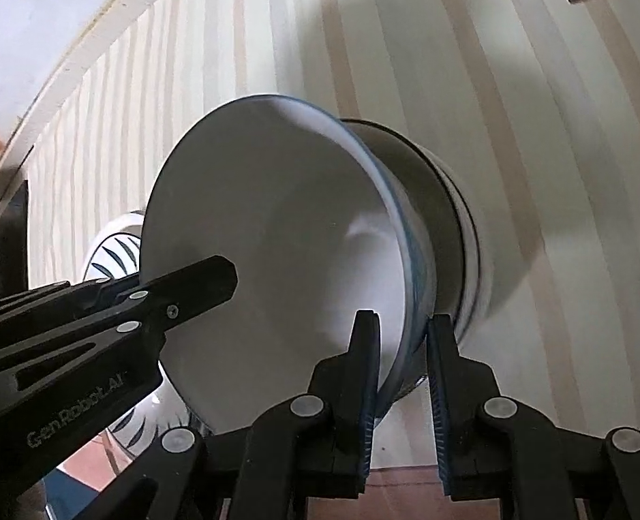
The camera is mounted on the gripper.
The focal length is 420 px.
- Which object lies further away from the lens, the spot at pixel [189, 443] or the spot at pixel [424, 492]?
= spot at pixel [424, 492]
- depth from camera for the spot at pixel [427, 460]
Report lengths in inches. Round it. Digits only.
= 8
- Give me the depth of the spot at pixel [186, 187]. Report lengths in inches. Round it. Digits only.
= 6
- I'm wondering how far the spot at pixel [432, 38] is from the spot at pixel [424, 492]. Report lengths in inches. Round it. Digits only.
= 10
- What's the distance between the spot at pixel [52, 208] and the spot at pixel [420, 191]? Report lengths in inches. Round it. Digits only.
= 22
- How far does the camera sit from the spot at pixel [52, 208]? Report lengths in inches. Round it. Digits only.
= 21
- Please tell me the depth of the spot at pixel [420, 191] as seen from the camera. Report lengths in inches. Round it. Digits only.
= 6
